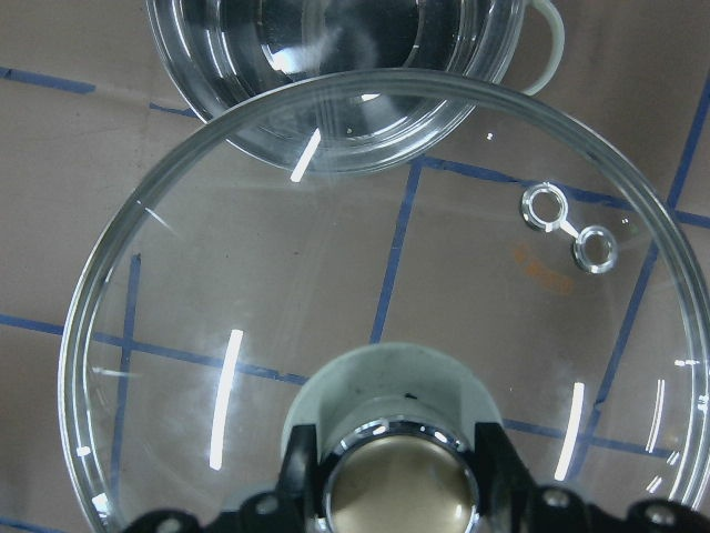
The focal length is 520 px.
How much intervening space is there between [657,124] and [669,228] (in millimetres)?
329

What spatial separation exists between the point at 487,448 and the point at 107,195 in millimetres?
463

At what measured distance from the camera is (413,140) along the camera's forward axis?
0.351 m

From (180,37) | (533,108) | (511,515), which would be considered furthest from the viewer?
(180,37)

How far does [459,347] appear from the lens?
513 mm

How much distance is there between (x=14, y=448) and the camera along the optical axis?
55.6cm

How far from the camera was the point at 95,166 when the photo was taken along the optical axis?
0.487m

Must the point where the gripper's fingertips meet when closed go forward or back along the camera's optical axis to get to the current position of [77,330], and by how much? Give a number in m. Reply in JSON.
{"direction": "forward", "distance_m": 0.025}

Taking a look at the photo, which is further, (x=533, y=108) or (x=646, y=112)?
(x=646, y=112)

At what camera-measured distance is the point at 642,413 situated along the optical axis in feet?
1.709

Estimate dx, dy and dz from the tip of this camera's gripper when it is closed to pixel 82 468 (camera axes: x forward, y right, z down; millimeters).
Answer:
(30, -113, 17)

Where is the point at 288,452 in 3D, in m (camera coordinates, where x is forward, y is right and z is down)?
(0.136, -0.018, 0.049)

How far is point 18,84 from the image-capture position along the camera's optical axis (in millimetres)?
472

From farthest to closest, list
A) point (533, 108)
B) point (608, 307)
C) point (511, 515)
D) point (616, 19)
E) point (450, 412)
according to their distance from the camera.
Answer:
point (608, 307)
point (616, 19)
point (533, 108)
point (450, 412)
point (511, 515)

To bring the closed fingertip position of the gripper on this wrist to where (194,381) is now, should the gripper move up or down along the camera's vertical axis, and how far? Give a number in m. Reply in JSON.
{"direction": "down", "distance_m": 0.050}

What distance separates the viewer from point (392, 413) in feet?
0.467

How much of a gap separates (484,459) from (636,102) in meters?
0.430

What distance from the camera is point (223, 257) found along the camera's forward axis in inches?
18.27

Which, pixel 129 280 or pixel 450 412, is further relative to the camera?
pixel 129 280

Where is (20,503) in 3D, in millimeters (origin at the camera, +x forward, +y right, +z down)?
(571, -376, 265)

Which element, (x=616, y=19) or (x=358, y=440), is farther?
(x=616, y=19)

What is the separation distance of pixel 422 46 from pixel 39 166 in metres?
0.370

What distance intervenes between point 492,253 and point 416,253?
0.071 meters

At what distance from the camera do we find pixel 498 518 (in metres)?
0.129

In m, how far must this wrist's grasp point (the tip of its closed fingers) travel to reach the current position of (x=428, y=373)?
0.026

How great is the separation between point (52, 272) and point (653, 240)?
1.714 ft

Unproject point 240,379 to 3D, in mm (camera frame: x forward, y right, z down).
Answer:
(493, -112, 107)
